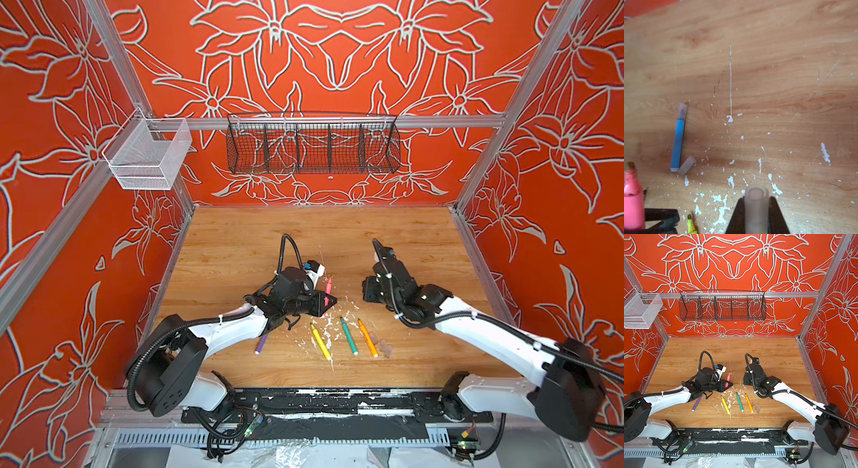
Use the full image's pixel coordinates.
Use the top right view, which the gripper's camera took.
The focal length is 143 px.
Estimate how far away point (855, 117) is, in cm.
21.3
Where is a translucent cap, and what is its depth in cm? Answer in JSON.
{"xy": [756, 213], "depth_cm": 8.2}
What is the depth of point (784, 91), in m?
0.260
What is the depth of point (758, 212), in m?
0.082
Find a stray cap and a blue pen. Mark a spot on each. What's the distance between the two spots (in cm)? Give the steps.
Stray cap: pixel (686, 165), depth ≈ 27.7 cm
Blue pen: pixel (679, 143), depth ≈ 29.5 cm
Offset in the image plane ≈ 4.5 cm
Depth offset = 29.5 - 27.7 = 1.8 cm
Distance = sqrt(offset in the image plane^2 + depth offset^2) = sqrt(4.5^2 + 1.8^2) = 4.8 cm
